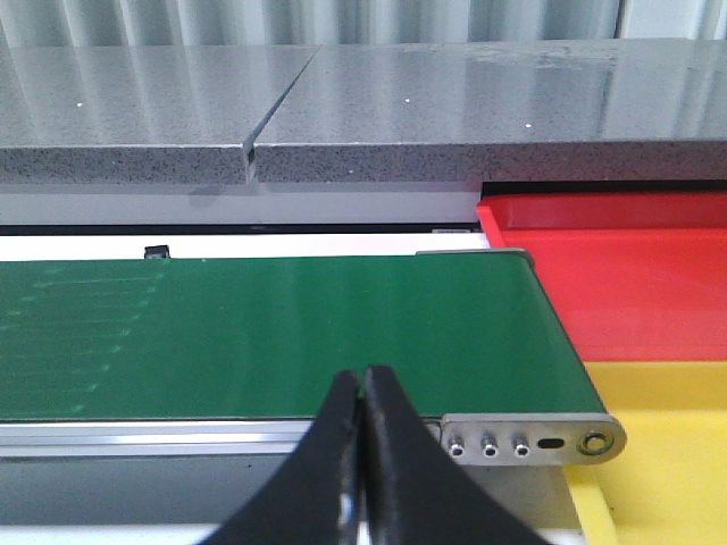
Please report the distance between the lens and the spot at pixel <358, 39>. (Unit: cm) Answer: about 108.0 cm
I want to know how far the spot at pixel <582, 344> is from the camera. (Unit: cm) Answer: about 40.0 cm
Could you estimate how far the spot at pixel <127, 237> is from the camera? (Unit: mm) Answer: about 570 mm
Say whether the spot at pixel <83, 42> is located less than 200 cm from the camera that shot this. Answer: yep
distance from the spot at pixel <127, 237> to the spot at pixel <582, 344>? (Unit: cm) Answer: about 43.6 cm
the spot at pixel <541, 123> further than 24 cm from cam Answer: yep
